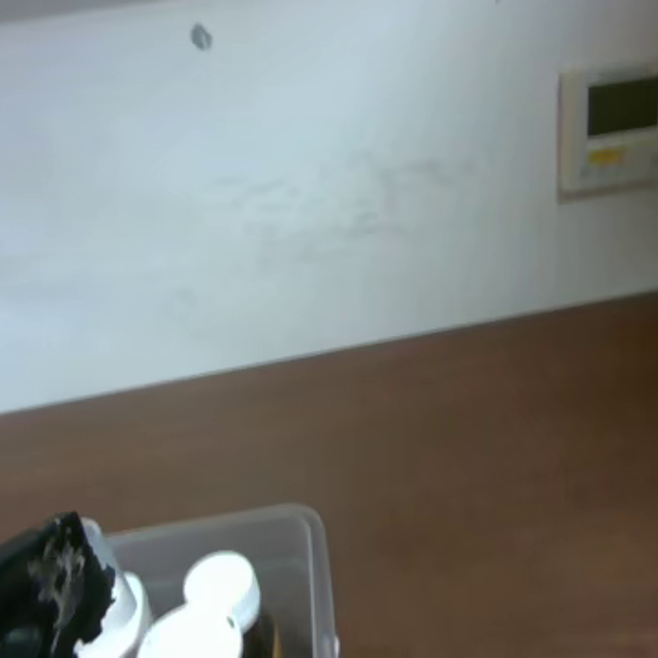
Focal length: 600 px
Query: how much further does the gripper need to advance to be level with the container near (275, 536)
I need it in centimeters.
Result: 16.3 cm from the fingertips.
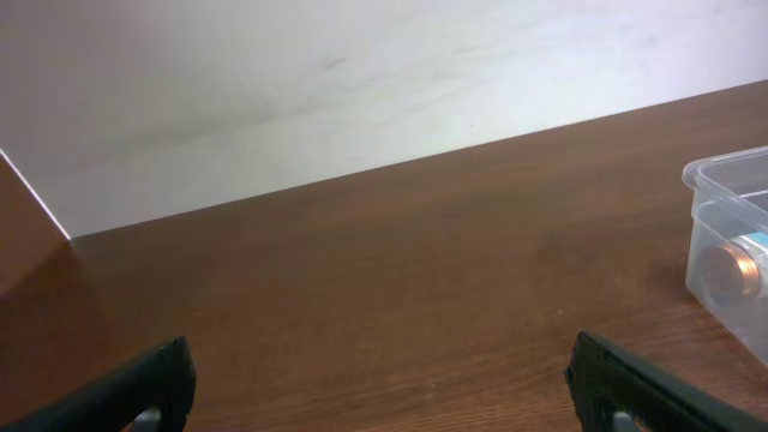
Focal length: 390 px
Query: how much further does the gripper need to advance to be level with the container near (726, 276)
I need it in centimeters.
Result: 13.6 cm from the fingertips.
